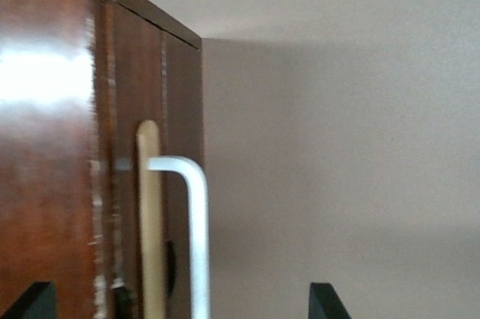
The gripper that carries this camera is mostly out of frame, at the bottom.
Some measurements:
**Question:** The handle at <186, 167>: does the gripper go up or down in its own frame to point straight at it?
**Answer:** up

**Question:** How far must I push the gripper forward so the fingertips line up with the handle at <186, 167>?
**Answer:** about 77 millimetres

